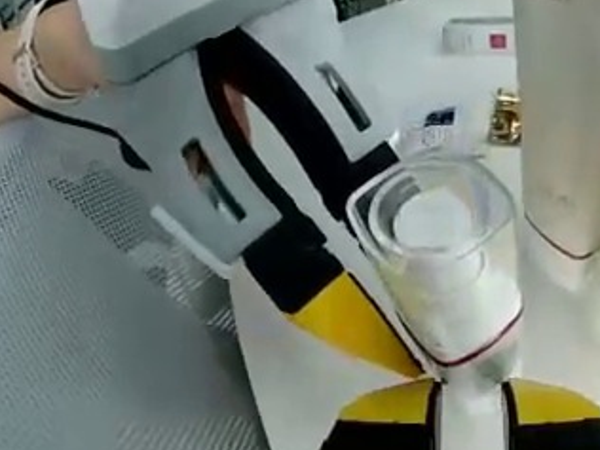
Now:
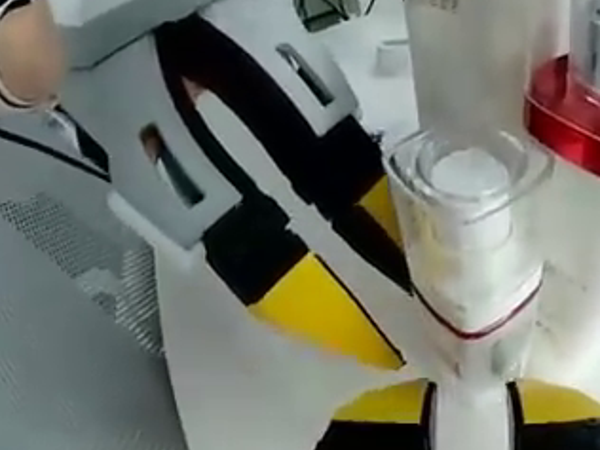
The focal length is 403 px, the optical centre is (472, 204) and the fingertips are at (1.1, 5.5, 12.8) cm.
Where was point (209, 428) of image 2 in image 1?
[276, 394]
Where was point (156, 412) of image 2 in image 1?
[220, 382]
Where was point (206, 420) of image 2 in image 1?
[272, 386]
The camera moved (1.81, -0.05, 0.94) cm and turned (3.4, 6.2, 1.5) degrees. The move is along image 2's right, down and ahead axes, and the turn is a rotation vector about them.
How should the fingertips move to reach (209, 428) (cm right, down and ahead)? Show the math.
In image 1: (276, 394)
Lens distortion: too large to triangulate
Depth by eye ≈ 13.9 cm
Right of the camera ≈ -12.5 cm
Down from the camera ≈ 10.6 cm
Offset = (right, down, depth) - fingertips = (-12.5, 10.6, 13.9) - (1.1, 5.5, 12.8) = (-13.6, 5.1, 1.1) cm
If I closed now, would that point be between the fingertips? no
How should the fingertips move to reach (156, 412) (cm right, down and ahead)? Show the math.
In image 1: (220, 382)
Lens distortion: too large to triangulate
Depth by eye ≈ 14.2 cm
Right of the camera ≈ -16.8 cm
Down from the camera ≈ 11.1 cm
Offset = (right, down, depth) - fingertips = (-16.8, 11.1, 14.2) - (1.1, 5.5, 12.8) = (-17.9, 5.6, 1.4) cm
If I closed now, would that point be between the fingertips? no
